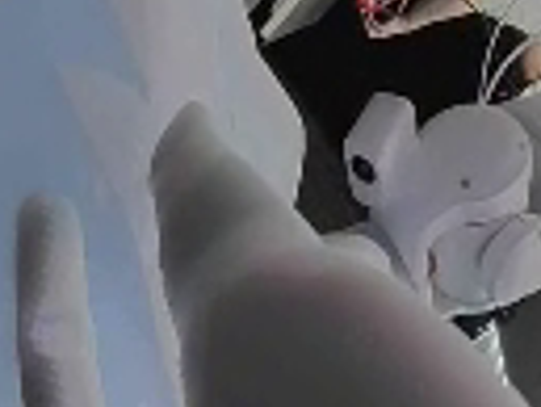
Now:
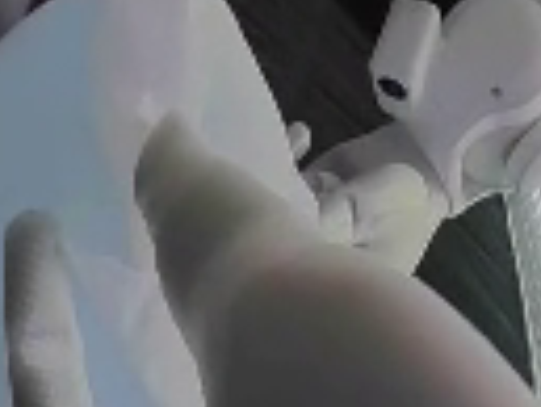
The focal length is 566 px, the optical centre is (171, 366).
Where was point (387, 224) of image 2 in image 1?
hidden
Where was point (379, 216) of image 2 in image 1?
hidden
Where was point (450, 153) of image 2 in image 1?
[417, 241]
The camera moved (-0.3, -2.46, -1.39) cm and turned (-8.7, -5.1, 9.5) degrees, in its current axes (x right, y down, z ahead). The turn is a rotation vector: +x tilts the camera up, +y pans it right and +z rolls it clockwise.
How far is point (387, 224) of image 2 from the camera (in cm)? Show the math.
Same point in image 1: hidden, so can't triangulate
Depth by eye ~ 30.5 cm
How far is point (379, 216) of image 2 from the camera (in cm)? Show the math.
Same point in image 1: hidden, so can't triangulate
Depth by eye ~ 30.3 cm
